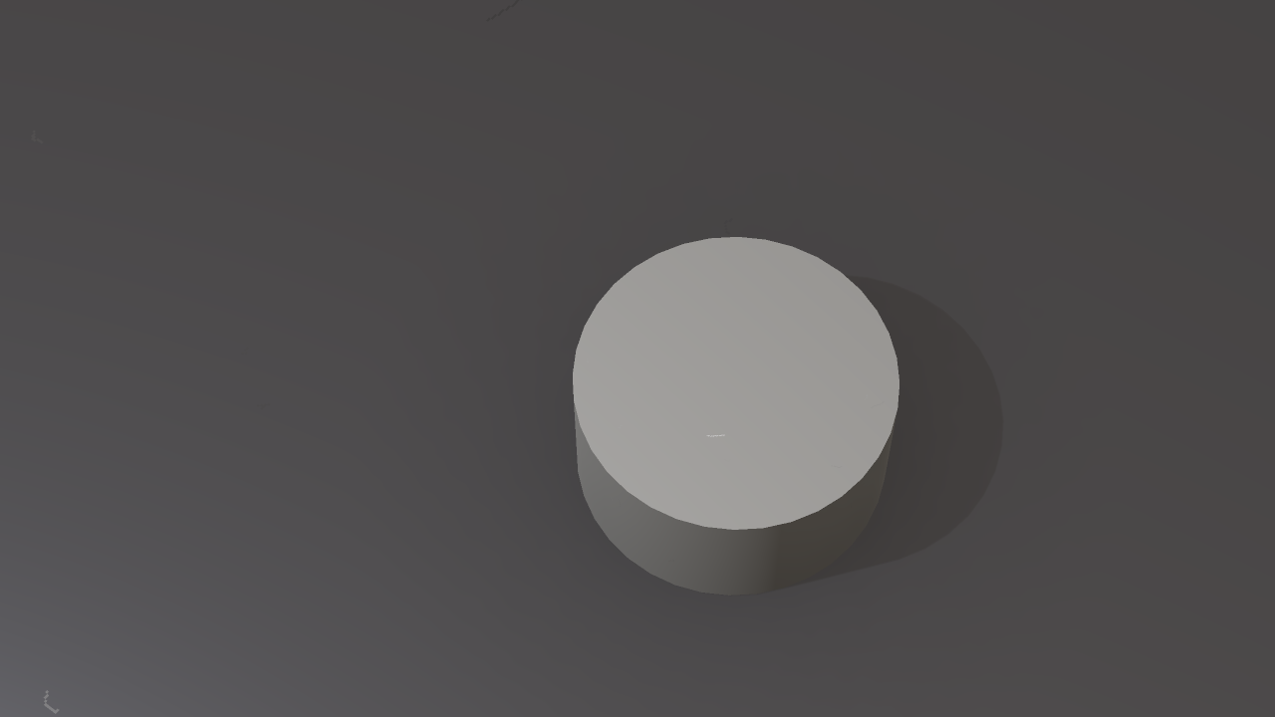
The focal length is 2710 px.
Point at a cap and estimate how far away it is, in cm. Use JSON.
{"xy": [734, 414], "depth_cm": 43.1}
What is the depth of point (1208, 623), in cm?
44.4
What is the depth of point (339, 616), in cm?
44.6
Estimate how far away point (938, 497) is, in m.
0.455
